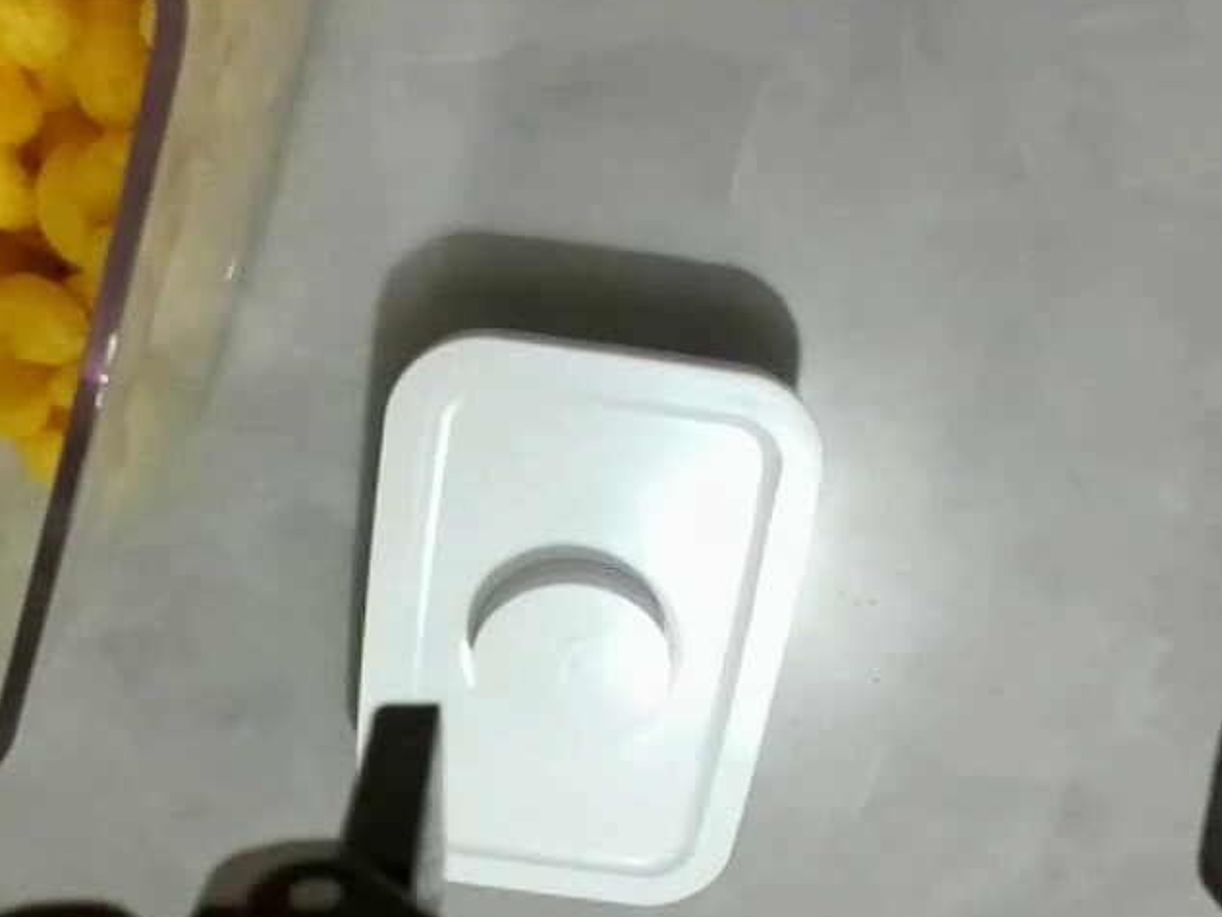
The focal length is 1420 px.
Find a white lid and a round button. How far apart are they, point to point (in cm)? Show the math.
White lid: pixel (601, 472), depth: about 33.6 cm
Round button: pixel (566, 636), depth: about 34.5 cm
Gap in the image plane: about 4.0 cm
Depth gap = 34.5 - 33.6 = 0.9 cm
Total distance = sqrt(gap in the image plane^2 + depth gap^2) = sqrt(4.0^2 + 0.9^2) = 4.1 cm
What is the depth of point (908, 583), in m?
0.383
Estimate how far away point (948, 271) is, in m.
0.341
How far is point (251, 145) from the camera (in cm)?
31.4
